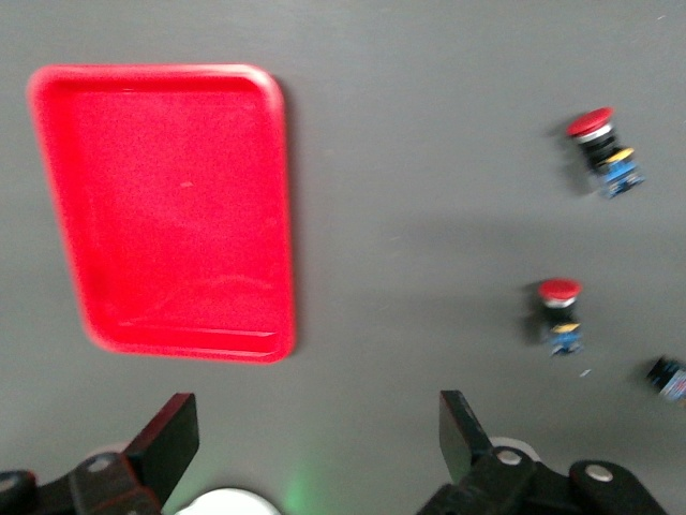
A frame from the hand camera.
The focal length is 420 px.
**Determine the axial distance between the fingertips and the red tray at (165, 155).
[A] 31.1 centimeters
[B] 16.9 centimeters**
A

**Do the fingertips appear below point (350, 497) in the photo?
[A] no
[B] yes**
A

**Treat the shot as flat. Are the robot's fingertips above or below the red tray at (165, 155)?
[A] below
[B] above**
A

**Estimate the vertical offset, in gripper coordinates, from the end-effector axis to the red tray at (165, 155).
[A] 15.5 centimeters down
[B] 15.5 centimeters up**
B

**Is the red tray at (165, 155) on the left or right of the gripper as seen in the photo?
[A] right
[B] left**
B

